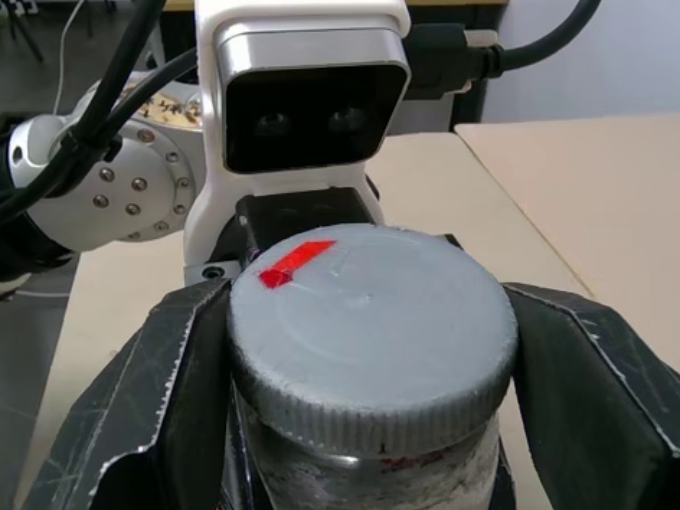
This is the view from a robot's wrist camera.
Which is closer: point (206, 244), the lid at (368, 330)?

the lid at (368, 330)

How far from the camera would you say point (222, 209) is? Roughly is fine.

161mm

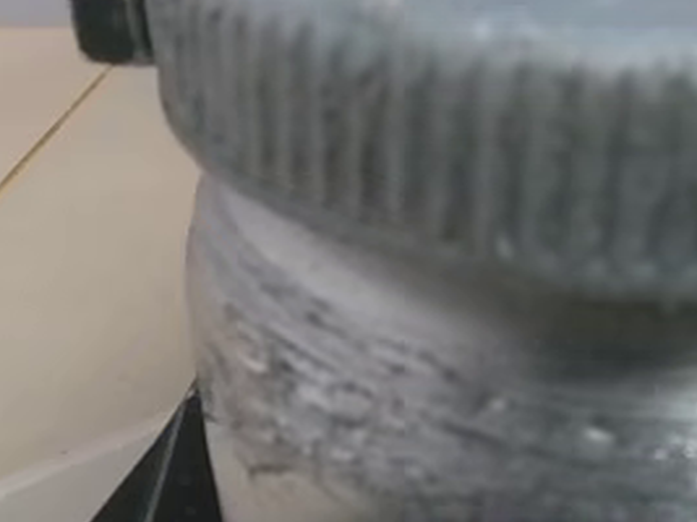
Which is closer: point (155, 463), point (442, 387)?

point (442, 387)

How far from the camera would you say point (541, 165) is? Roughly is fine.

51mm

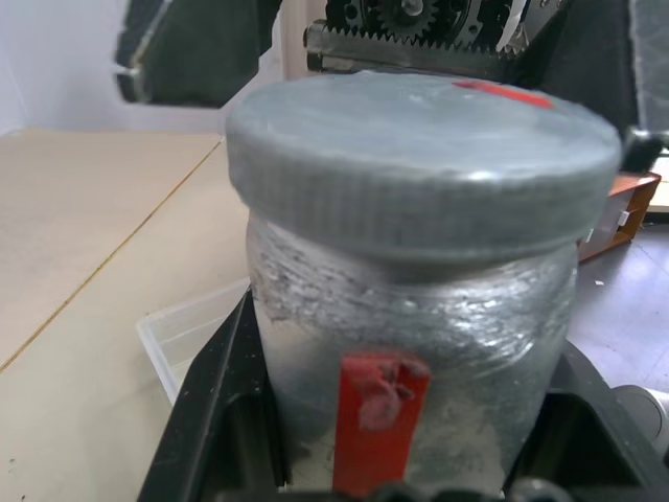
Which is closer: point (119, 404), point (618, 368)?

point (119, 404)

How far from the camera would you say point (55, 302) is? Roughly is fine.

343mm

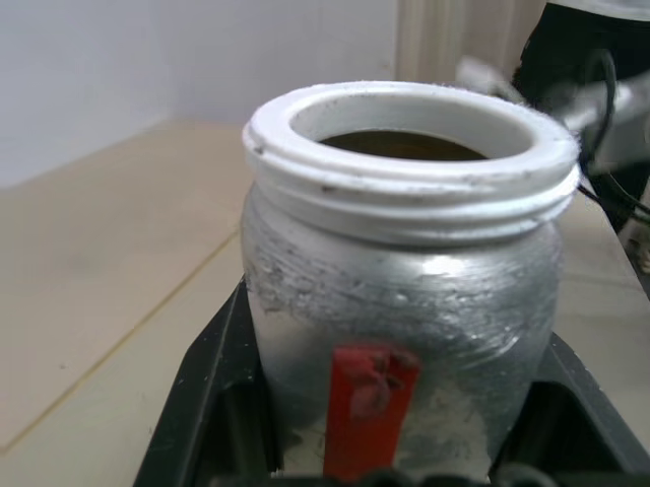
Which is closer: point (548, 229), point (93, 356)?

point (548, 229)

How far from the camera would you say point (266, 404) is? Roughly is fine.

63mm

